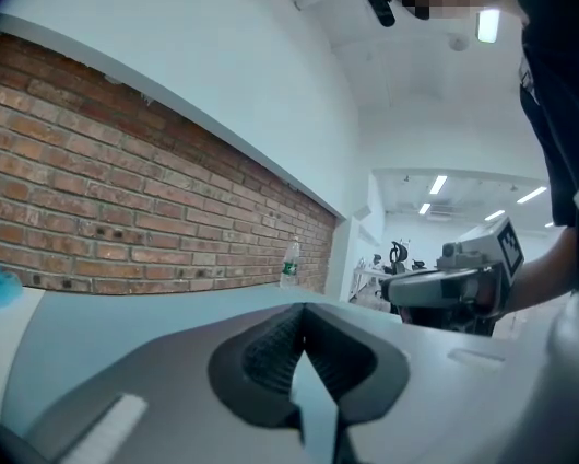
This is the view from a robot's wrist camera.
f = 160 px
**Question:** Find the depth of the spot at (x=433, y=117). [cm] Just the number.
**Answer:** 134.5

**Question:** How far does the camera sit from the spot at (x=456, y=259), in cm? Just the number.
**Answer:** 14.6

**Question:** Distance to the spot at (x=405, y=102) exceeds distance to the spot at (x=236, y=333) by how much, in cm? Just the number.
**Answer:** 147.8

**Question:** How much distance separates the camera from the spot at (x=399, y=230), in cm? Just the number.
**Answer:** 564.2

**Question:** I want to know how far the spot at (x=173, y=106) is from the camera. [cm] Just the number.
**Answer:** 41.1

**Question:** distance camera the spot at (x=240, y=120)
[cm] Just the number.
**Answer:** 56.5

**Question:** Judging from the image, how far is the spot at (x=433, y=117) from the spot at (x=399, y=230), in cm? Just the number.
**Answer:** 516.9

